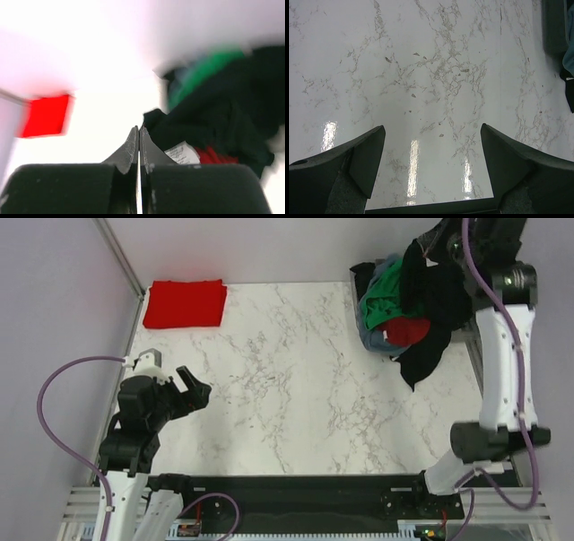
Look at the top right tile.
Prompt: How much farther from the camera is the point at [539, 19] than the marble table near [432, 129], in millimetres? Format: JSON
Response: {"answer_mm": 197}

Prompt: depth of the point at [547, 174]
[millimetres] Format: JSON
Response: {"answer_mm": 62}

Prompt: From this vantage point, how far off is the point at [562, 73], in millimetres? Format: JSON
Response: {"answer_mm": 581}

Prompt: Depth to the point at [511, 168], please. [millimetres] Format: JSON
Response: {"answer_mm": 92}

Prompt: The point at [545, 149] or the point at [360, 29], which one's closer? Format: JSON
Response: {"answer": "point at [360, 29]"}

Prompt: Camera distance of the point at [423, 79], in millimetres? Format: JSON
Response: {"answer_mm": 377}

